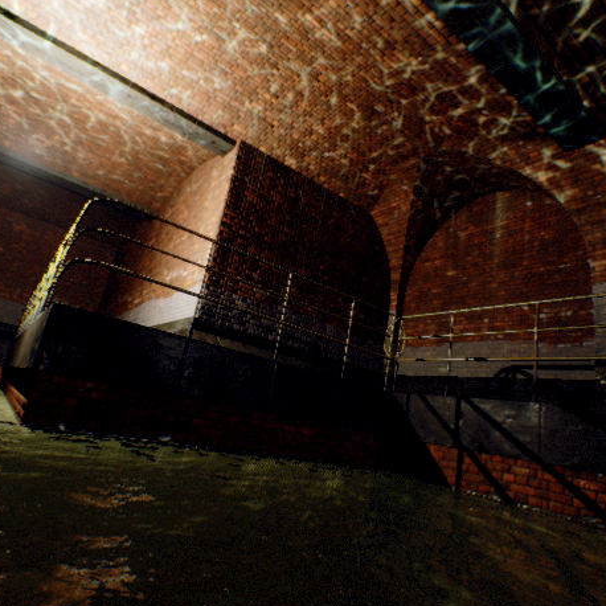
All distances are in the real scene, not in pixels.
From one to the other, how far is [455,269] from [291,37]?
576cm

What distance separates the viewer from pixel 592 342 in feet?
22.8

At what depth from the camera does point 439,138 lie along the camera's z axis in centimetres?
794

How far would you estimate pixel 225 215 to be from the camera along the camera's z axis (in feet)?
26.5

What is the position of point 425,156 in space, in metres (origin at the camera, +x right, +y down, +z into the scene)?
(2.46, -2.94, 8.55)

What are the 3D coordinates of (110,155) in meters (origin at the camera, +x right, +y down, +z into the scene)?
(-4.78, -3.66, 10.47)

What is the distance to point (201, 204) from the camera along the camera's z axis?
30.2 ft

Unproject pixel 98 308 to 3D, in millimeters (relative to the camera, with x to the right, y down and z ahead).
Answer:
(-7656, 221, 15769)

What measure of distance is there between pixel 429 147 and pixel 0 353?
12.5 m

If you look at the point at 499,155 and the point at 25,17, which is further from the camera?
the point at 499,155

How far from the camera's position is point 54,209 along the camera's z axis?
47.1ft

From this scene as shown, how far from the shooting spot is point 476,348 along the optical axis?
336 inches

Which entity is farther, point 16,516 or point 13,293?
point 13,293

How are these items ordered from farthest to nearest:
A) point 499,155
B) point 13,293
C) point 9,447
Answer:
point 13,293
point 499,155
point 9,447

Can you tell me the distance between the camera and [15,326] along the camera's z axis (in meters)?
14.1

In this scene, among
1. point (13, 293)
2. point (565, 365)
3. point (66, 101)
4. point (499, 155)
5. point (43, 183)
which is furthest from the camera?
point (13, 293)

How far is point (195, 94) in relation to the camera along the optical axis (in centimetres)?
761

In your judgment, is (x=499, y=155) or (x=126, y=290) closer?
(x=499, y=155)

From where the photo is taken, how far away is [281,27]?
20.5ft

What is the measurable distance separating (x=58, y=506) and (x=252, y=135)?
6.97 metres

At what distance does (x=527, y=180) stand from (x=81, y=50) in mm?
8097

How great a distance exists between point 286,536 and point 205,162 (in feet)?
26.3

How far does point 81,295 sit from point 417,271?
12073 mm
